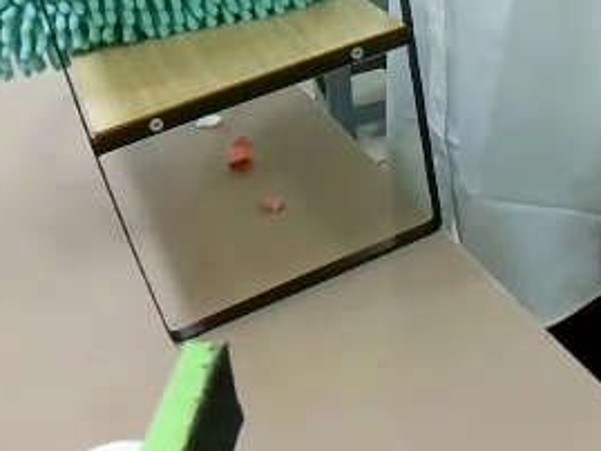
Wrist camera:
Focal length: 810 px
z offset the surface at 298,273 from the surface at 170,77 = 8.2 centimeters
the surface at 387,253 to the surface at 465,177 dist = 12.2 centimeters
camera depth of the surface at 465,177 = 65.0 centimeters
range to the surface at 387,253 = 57.3 centimeters
